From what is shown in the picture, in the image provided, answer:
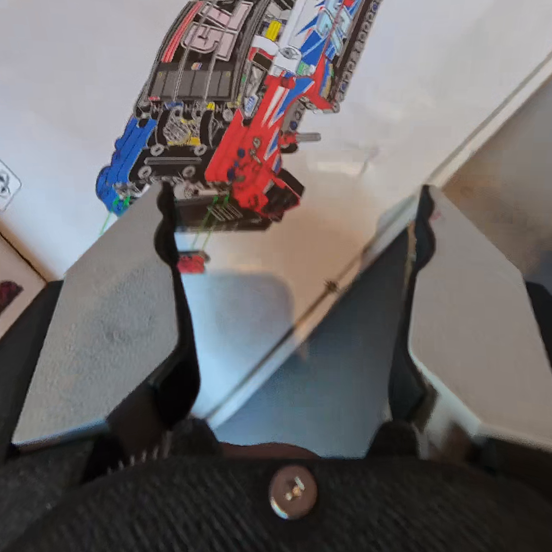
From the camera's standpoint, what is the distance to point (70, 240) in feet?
0.516

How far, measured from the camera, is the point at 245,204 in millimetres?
158

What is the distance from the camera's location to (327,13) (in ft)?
0.525

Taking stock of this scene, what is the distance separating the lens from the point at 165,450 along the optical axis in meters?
0.076

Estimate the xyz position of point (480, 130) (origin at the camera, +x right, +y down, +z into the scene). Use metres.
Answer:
(0.091, -0.065, 0.159)

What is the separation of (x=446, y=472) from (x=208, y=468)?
32 mm

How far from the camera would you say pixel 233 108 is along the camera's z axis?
0.161m

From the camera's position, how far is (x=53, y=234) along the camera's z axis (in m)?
0.158

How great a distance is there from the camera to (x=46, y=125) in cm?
15.4

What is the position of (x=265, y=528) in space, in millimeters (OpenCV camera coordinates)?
(-1, 29, 52)

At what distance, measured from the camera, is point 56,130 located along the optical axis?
0.505 feet

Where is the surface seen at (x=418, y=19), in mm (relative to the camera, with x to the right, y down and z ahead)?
(64, -116, 157)

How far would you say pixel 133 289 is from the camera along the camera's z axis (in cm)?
8.8
